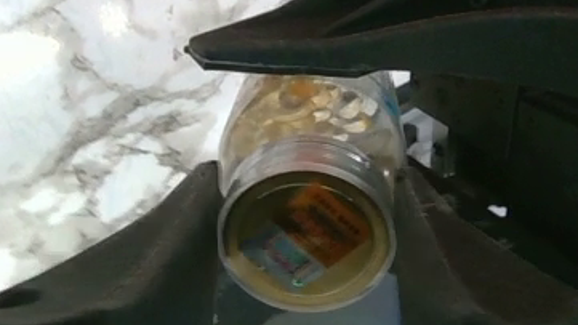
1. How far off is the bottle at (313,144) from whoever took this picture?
13.6 cm
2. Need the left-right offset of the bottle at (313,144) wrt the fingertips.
0.1 cm right
